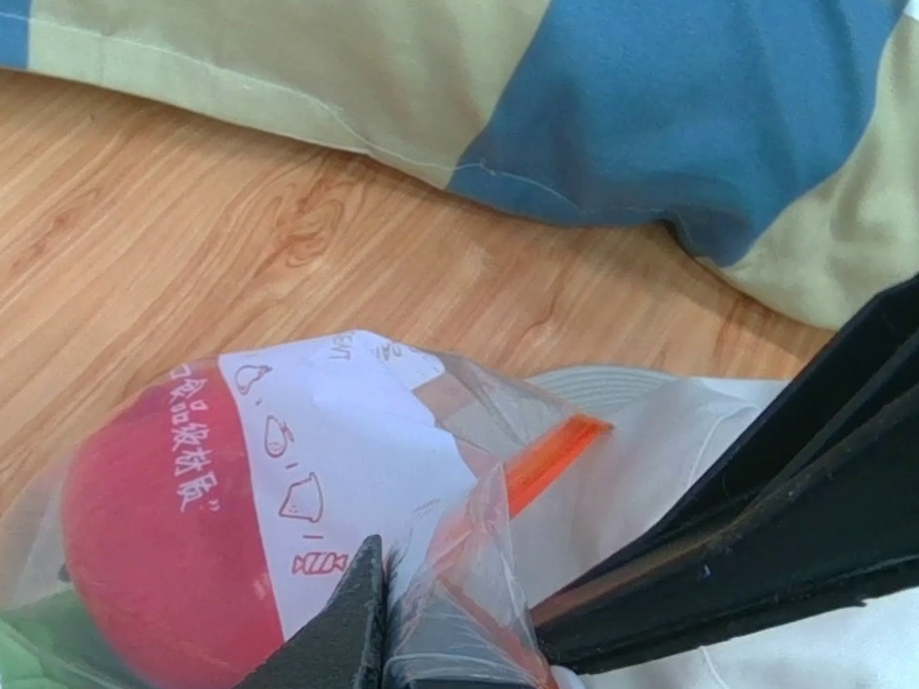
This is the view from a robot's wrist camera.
- If the wrist rolled 180 degrees so the camera is upside down, would the red apple located at (164, 543) show up to the right or left of the white label located at (327, 444)?
(A) right (B) left
- A
- If the box drawn around the white label located at (327, 444) is expanded until it covers the red apple located at (164, 543) too, which vertical edge of the box stays where it was, the left or right one?
(A) left (B) right
- B
